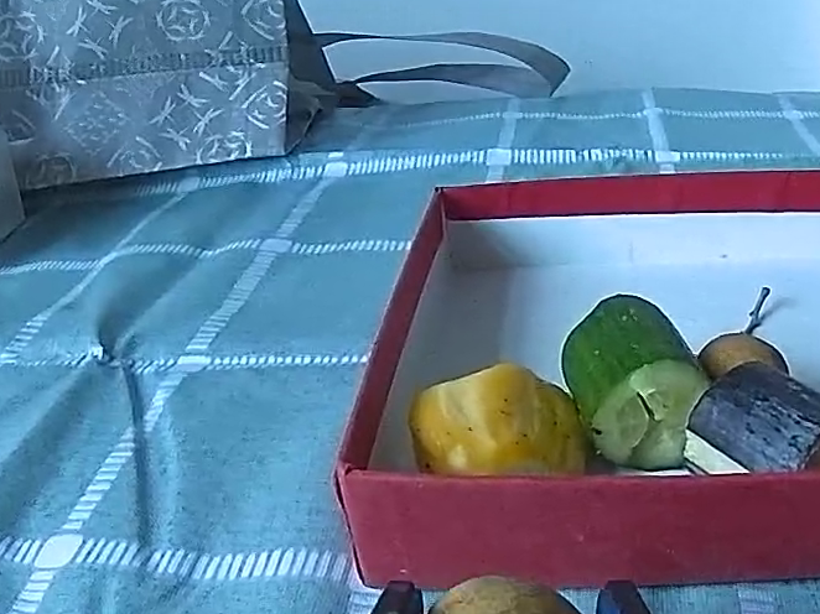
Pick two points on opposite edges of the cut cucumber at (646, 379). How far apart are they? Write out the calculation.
Real size ≈ 3.2 cm
Edge pixels: (582, 419), (690, 353)
Size in the image = √((690 - 582)² + (419 - 353)²) = 127 px
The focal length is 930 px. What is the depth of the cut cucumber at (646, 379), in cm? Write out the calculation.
Depth = focal length · real size / size in the image = 930 · 3.2 / 127 = 23.4 cm
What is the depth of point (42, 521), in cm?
24.0
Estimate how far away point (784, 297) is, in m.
0.32
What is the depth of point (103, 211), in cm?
48.7
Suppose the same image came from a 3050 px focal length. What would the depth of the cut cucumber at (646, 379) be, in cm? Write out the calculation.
Depth = focal length · real size / size in the image = 3050 · 3.2 / 127 = 76.9 cm
